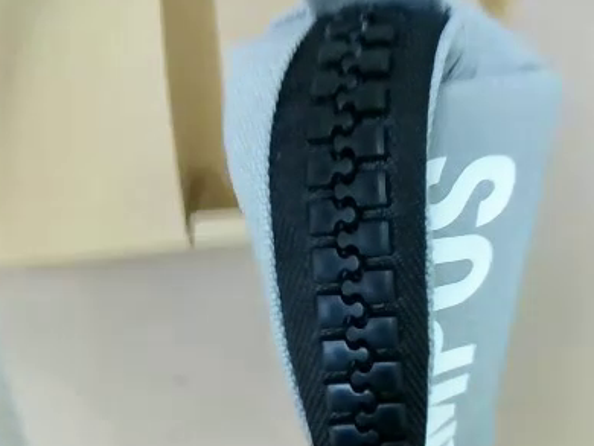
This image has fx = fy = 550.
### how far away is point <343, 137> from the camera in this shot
8.1 cm.

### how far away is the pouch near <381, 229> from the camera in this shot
8.0 cm.

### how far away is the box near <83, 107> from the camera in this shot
32.0 cm.

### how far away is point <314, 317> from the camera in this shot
8.5 cm.

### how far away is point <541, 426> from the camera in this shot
36.2 cm.

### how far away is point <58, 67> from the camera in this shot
32.4 cm.

